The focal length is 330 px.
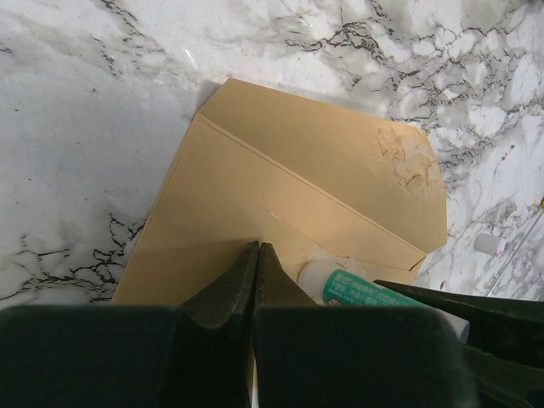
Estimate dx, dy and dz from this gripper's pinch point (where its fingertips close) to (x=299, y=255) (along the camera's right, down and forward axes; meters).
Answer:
(0.019, 0.005, 0.023)

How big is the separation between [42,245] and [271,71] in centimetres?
10.4

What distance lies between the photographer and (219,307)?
0.260 feet

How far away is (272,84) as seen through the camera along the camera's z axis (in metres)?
0.14

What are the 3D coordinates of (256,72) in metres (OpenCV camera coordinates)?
(-0.007, -0.054, 0.133)

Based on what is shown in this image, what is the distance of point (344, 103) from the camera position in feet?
0.55

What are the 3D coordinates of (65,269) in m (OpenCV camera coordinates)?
(-0.068, 0.020, 0.108)

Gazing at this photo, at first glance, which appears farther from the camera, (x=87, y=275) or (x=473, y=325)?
(x=473, y=325)

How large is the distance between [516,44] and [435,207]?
0.600 ft

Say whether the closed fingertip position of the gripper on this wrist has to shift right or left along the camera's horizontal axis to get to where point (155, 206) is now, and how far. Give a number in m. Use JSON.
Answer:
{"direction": "left", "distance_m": 0.037}

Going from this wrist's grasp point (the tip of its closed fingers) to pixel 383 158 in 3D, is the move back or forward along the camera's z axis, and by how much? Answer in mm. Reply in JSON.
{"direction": "forward", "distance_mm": 25}

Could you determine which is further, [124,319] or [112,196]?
[112,196]

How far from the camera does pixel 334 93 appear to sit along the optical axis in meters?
0.16

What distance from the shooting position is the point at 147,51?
10.6cm

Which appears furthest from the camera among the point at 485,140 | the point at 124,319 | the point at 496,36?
the point at 485,140

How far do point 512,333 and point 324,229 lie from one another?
91mm

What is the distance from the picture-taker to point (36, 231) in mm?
100

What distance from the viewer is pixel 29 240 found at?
100 millimetres

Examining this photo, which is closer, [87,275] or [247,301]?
[247,301]

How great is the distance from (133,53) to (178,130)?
0.091 ft

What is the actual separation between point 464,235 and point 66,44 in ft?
1.09

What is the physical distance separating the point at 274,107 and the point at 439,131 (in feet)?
0.50

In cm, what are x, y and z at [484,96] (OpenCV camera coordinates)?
(16.8, -8.9, 26.4)

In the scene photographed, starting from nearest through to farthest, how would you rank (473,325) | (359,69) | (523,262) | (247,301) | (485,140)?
(247,301) < (473,325) < (359,69) < (485,140) < (523,262)

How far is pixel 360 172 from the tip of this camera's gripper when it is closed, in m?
0.07

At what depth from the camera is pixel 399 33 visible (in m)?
0.18

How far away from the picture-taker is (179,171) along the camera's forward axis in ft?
0.40
